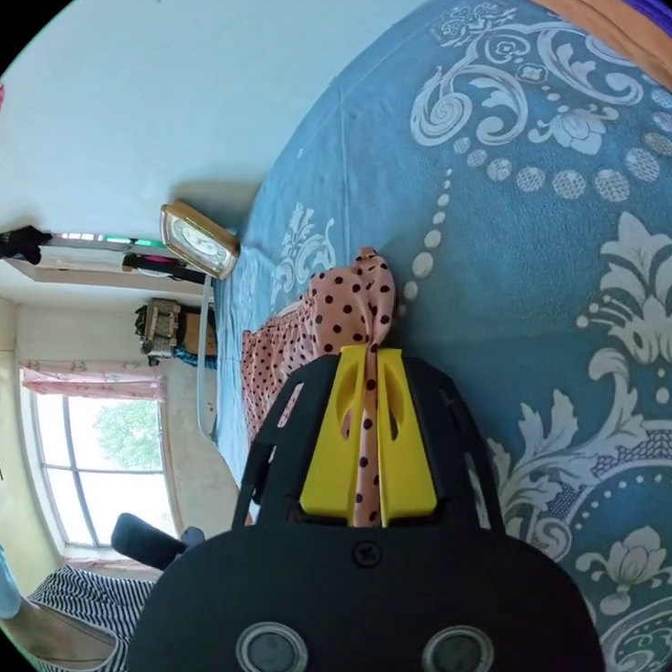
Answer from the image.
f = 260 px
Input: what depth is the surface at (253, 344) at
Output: Approx. 0.655 m.
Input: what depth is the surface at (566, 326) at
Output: Approx. 0.120 m.
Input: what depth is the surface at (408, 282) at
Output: Approx. 0.249 m.
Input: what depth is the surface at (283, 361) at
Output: Approx. 0.487 m.
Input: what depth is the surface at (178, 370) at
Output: Approx. 3.698 m.
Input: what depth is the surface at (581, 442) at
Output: Approx. 0.100 m.
